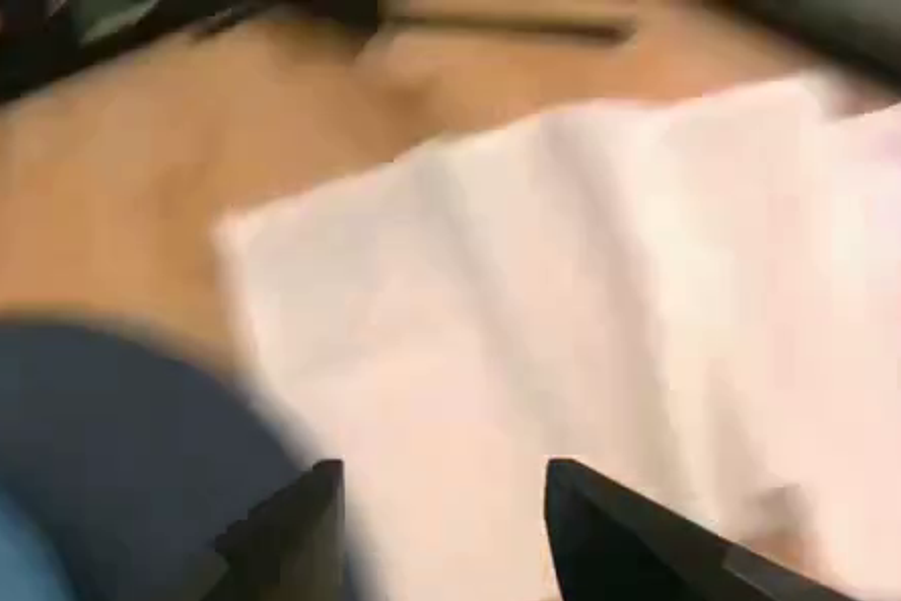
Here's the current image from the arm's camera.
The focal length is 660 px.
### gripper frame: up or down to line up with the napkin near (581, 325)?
Shift down.

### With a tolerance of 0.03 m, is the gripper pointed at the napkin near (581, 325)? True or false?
False

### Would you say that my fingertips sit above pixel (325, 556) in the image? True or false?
True.

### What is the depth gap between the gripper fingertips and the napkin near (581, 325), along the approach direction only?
Around 16.3 cm to go.

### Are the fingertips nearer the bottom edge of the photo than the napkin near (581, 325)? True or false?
True.

